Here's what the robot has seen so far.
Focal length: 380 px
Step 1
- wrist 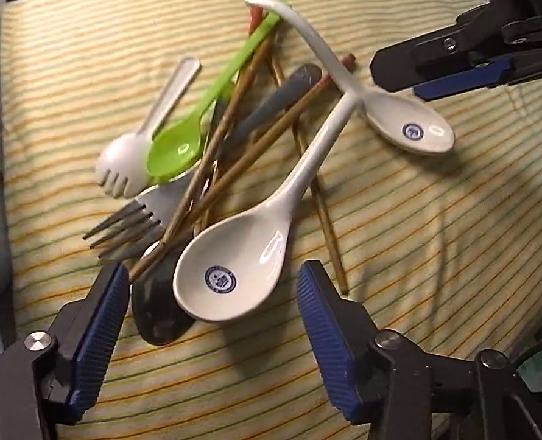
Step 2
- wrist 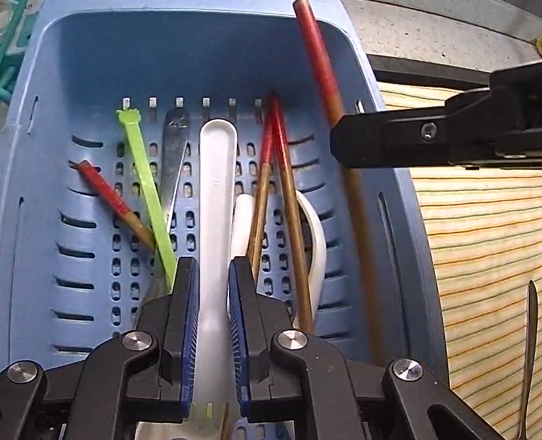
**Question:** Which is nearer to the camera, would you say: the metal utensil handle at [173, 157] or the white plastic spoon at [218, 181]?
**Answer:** white plastic spoon

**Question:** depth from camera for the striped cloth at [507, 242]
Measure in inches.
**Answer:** 9.1

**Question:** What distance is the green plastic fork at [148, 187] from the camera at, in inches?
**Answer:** 7.2

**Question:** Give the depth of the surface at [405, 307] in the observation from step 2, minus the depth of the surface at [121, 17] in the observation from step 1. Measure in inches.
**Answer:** -3.2

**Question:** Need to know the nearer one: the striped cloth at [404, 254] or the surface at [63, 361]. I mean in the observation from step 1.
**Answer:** surface at [63, 361]

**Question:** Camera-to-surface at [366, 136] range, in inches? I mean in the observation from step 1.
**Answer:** 8.9

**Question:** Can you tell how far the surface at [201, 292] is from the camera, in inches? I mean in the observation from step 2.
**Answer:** 4.8

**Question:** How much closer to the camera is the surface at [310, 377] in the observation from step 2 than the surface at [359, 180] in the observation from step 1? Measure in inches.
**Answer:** 5.4

